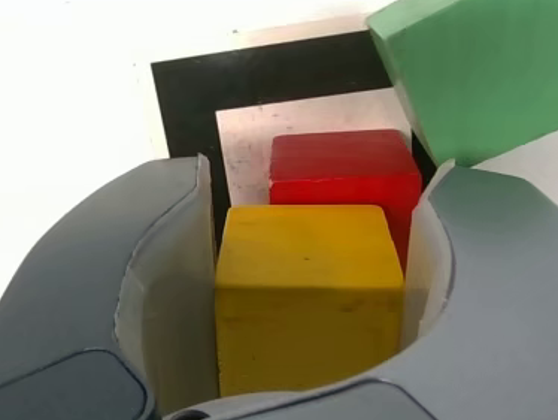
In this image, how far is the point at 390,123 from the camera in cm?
19.1

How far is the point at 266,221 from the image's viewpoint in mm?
148

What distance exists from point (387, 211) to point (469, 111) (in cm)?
3.3

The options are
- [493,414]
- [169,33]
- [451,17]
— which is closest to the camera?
[493,414]

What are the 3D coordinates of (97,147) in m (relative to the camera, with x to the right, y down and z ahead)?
(-0.062, -0.022, 0.195)

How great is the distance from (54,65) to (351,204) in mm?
105

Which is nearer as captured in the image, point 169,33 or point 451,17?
point 451,17

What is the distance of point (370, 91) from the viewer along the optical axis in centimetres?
18.7

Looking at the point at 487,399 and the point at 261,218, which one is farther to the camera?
the point at 261,218

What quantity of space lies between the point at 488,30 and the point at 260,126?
76 millimetres

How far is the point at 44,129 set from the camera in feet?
0.630

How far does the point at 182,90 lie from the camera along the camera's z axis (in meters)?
0.187

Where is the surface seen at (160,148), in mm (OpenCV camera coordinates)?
(-40, -21, 195)

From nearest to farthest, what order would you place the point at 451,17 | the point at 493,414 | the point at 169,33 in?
the point at 493,414 < the point at 451,17 < the point at 169,33

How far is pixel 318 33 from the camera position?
0.179m

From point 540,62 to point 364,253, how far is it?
2.40 inches

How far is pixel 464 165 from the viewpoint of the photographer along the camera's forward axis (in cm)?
15.5

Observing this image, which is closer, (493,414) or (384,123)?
(493,414)

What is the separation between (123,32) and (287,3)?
0.169 feet

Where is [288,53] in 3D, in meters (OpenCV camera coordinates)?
(0.003, -0.048, 0.182)

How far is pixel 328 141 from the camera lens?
0.184 meters

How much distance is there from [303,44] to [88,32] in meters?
0.067

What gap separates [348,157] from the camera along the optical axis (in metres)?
0.172
